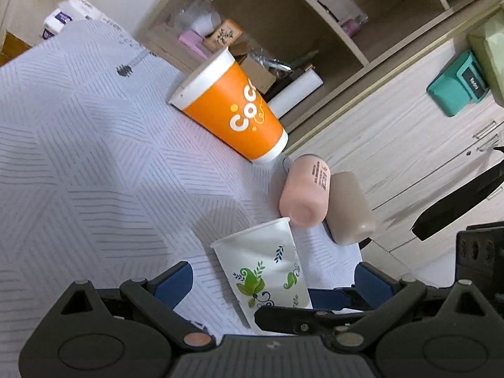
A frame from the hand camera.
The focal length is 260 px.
If the tan bottle at [350, 220] and the leaf-print paper cup at [257, 258] were slid sideways until both sat on one line of sight from the camera, which would block the view of the other, the tan bottle at [350, 220] or the leaf-print paper cup at [257, 258]?
the leaf-print paper cup
Suppose the image is cut in two down the middle and only the left piece is saved. Is the tan bottle at [350, 220] in the saved piece?
no
Would 'it's to the left of the pink bottle at [304, 200]' be a correct hint for locating the orange cup at [217, 96] in this photo?
yes
Wiping the photo from its left edge toward its right edge, which gets reached sooner, the orange cup at [217, 96] or the pink bottle at [304, 200]?
the orange cup
Moving the leaf-print paper cup at [257, 258] and the tan bottle at [350, 220] only sideways so that one eclipses the other as seen from the camera, which gets eclipsed, the tan bottle at [350, 220] or the leaf-print paper cup at [257, 258]?
the tan bottle
